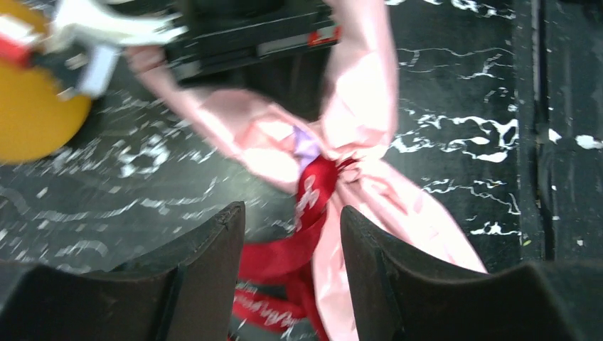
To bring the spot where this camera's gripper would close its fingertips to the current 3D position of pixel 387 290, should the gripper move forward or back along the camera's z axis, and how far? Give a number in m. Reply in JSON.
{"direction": "back", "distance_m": 0.077}

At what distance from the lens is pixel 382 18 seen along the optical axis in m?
0.219

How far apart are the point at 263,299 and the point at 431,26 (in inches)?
10.93

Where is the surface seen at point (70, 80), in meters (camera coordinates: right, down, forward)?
(-0.116, -0.048, 0.157)

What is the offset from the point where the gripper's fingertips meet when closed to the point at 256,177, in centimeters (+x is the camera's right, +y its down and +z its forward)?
(-3.1, -1.4, 11.3)

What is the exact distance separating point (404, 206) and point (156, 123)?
21.1cm

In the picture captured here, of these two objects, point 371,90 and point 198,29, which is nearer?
point 198,29

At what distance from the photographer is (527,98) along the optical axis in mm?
275

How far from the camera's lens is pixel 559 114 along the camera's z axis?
27.7 centimetres

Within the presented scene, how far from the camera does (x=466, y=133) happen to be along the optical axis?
0.886 feet

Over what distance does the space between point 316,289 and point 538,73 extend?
0.277 meters

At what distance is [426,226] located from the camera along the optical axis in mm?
199

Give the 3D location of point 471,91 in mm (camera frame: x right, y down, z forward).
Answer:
(157, -74, 273)

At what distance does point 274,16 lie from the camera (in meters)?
0.160

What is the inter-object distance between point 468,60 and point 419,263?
26.4 centimetres

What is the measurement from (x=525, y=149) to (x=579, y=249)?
0.324ft

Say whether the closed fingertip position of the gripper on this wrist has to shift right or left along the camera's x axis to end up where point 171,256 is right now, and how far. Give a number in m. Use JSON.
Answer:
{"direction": "left", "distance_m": 0.031}

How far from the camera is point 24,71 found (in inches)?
7.67

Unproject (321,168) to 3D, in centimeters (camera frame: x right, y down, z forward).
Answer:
(1.8, -0.4, 21.5)

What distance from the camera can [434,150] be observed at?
0.269m

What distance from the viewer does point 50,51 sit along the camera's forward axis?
145 millimetres

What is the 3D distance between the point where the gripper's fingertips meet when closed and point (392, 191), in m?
0.092

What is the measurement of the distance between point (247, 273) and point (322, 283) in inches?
2.13

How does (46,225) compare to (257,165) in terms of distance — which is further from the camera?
(46,225)

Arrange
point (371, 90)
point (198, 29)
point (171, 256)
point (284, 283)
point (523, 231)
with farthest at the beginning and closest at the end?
point (523, 231) > point (284, 283) > point (371, 90) > point (198, 29) > point (171, 256)

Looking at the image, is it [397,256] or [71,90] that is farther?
[71,90]

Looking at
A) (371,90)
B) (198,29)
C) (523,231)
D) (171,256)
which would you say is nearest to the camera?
(171,256)
